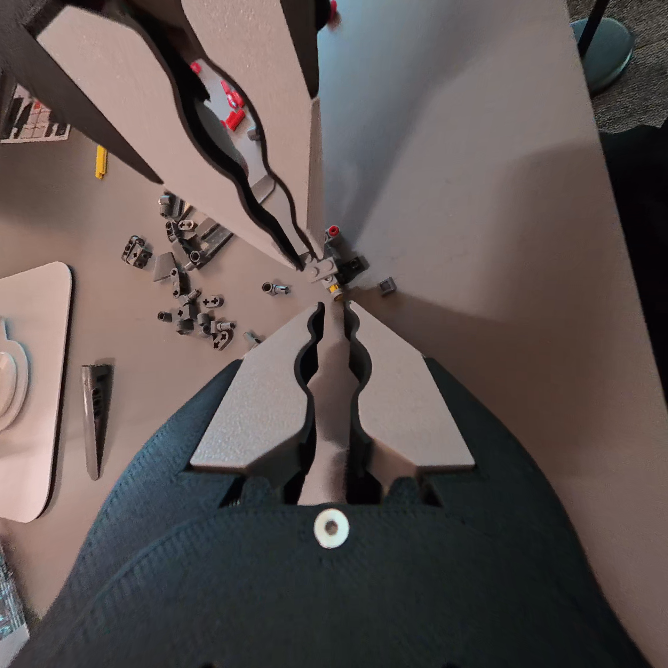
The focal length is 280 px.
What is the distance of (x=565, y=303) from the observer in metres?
0.12

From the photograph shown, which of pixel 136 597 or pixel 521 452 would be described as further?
pixel 521 452

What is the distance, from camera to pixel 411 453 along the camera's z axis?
6.5 centimetres

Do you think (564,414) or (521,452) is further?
(564,414)

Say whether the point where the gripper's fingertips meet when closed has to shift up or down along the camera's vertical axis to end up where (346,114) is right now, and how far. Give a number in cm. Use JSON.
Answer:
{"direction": "up", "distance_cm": 12.4}

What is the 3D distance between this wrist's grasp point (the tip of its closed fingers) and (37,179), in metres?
0.40

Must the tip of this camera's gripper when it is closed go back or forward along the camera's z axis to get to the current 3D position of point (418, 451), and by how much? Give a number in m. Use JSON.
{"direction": "back", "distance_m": 0.086}

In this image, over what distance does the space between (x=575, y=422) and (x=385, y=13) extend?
257 mm

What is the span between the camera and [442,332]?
14.0 centimetres

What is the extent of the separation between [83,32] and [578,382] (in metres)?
0.20

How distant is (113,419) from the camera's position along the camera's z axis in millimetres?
215

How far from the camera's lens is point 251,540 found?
4.8 centimetres

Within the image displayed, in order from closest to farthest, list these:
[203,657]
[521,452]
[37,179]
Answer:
[203,657]
[521,452]
[37,179]

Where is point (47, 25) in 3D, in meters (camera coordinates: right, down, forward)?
(-0.075, -0.080, 0.073)

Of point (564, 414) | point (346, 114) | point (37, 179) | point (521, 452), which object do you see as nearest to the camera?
point (521, 452)

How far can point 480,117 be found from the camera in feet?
0.49

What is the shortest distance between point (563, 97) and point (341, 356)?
167 millimetres

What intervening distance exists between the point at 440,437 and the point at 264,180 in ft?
0.64

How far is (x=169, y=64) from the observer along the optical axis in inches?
3.24

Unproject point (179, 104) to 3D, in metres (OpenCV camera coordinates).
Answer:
(-0.048, -0.071, 0.087)

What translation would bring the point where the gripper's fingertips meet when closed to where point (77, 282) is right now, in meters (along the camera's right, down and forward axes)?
(-0.236, -0.032, 0.106)

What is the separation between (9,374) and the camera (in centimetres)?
25.5

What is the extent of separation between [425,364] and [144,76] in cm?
12.1

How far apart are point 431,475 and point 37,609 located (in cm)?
34.5

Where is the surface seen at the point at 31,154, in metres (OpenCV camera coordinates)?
(-0.348, -0.207, 0.323)

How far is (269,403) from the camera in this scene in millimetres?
79
